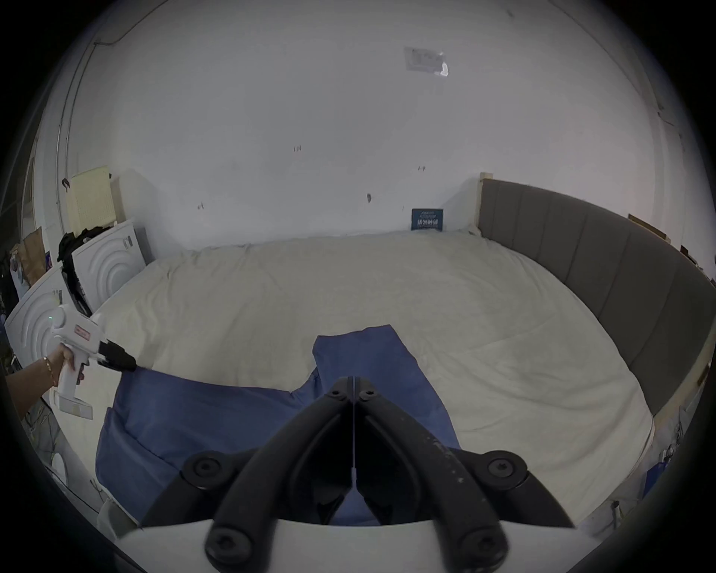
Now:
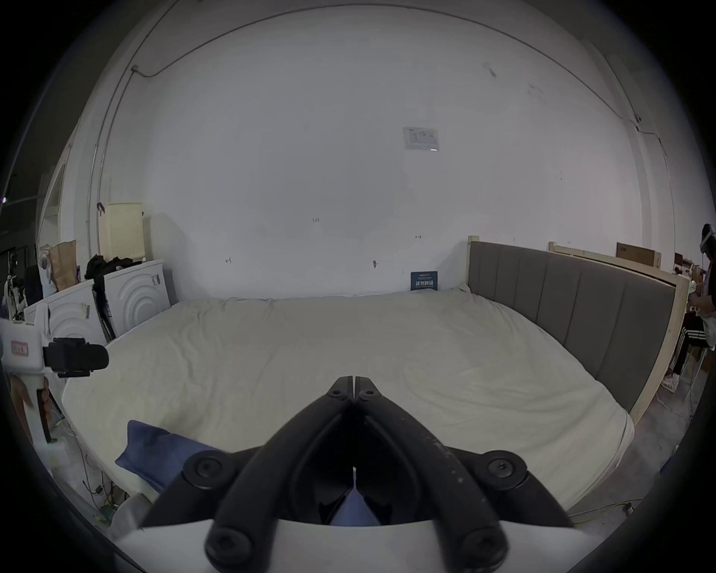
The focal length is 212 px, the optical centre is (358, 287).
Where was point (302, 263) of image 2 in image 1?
[284, 200]
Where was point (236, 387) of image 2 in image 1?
[191, 367]
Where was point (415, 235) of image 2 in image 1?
[418, 166]
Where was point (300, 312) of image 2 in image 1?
[279, 258]
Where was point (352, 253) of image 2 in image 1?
[342, 186]
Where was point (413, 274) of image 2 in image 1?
[414, 211]
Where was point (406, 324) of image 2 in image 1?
[409, 271]
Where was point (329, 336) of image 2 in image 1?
[310, 287]
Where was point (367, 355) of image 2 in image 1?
[360, 315]
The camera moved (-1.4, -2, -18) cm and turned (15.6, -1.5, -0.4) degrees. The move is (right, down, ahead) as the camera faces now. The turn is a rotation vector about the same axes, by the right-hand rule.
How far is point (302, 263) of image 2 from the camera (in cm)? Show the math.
Match in image 1: (284, 200)
Lens distortion: too large to triangulate
Depth ≈ 126.2 cm
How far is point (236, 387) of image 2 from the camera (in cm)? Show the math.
Match in image 1: (191, 367)
Lens distortion: too large to triangulate
Depth ≈ 45.6 cm
